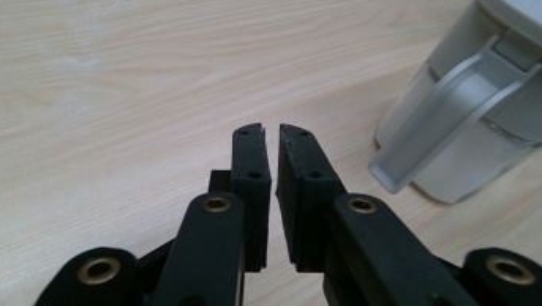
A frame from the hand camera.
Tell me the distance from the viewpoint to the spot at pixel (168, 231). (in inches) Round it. ~7 in
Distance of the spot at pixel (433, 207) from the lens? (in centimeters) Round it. ~22 cm
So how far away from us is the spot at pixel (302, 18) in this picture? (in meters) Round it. ~0.32 m
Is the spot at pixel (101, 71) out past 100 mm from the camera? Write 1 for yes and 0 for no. 1
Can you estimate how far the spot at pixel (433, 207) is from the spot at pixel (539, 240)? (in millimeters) ~71 mm
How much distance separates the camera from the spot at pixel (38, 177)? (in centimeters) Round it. ~17 cm
